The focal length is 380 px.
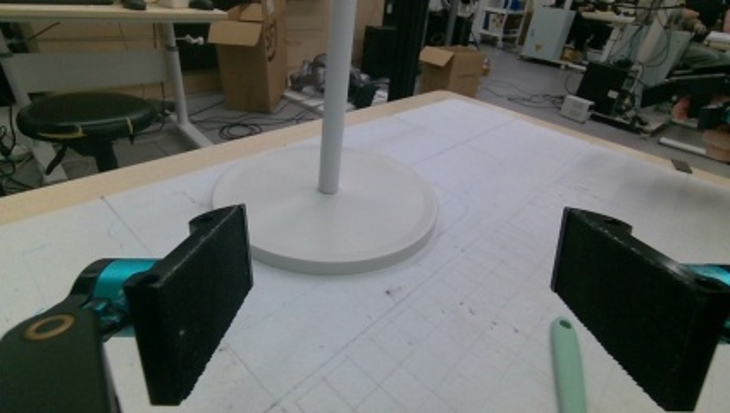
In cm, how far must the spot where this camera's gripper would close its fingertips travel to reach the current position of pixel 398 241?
18.8

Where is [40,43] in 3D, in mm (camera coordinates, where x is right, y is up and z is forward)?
(-1383, 694, 1581)

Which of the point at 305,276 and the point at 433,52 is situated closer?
the point at 305,276

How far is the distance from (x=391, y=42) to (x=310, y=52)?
2.201 feet

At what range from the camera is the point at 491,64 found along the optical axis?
14.771ft

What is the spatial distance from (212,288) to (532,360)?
0.710 feet

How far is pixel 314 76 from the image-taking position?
259.0cm

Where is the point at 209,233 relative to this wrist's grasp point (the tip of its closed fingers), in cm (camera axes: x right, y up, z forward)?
(-4.3, 0.2, -3.4)

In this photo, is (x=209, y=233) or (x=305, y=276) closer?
(x=209, y=233)

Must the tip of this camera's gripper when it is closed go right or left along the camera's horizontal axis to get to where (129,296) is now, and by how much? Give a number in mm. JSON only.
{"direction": "left", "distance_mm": 48}

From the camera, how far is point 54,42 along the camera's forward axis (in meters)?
1.608

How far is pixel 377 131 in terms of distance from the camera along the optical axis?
529mm

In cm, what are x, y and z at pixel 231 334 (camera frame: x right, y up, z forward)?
(-8.0, -7.6, 22.2)

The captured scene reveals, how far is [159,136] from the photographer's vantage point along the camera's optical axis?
74.02 inches

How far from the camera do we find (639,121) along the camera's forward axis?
2.787 meters

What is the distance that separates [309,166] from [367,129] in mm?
163

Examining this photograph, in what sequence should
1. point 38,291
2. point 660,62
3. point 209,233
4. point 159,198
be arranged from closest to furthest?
point 209,233 → point 38,291 → point 159,198 → point 660,62

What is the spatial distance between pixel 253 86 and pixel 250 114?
16.4 centimetres

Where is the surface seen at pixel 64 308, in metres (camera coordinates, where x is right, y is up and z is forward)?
(-0.052, -0.018, 0.064)

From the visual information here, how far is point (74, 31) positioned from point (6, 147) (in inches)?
22.68

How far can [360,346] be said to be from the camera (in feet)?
0.737

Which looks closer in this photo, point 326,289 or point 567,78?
point 326,289

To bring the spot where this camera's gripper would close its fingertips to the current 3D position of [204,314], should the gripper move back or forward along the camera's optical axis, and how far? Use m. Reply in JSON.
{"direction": "back", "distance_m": 0.038}

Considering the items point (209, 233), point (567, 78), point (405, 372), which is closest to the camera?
point (209, 233)

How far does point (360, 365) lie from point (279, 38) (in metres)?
2.540

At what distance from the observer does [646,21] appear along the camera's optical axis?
270.8 cm

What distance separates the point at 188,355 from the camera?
0.069 meters
